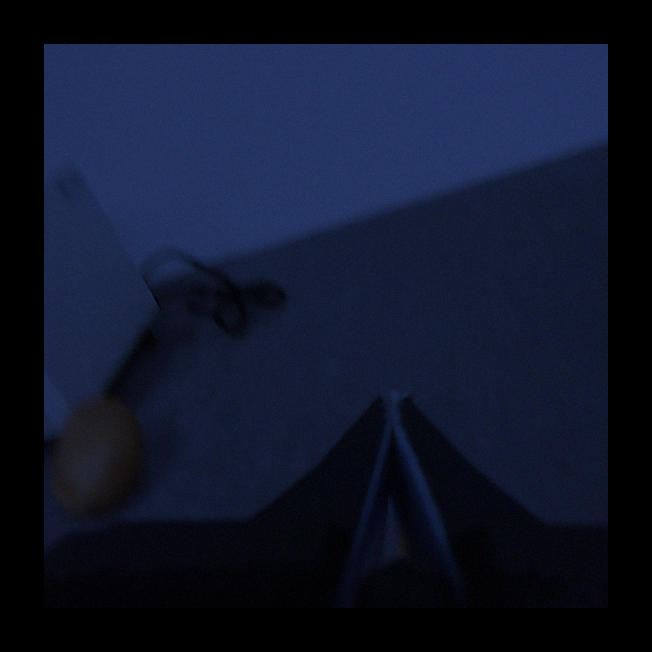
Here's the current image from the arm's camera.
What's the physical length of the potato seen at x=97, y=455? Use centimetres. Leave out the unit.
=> 8.7
